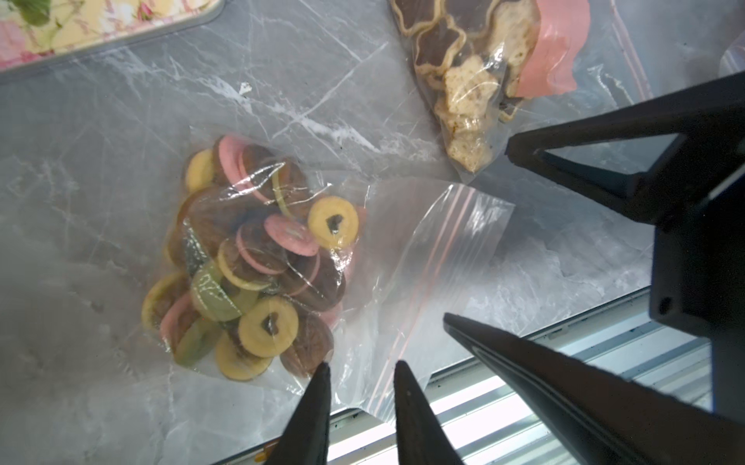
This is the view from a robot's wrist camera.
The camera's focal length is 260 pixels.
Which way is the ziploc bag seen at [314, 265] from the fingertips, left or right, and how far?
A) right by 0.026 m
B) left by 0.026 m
B)

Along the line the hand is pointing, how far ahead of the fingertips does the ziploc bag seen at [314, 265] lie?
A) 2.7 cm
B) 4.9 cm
B)

